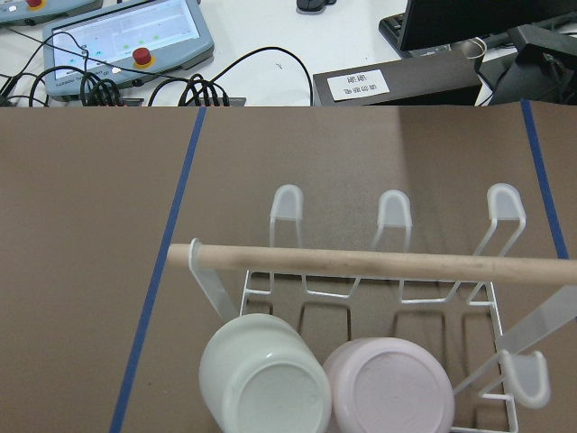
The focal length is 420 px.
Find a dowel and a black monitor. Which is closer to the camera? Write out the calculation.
Dowel: at (289, 261), depth: about 23.0 cm
Black monitor: at (434, 23), depth: about 49.8 cm
Comparison: 23.0 < 49.8
Closer: dowel
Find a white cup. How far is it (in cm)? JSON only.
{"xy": [263, 381], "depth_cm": 20.8}
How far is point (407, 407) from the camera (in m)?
0.202
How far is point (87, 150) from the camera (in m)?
0.523
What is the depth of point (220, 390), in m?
0.216
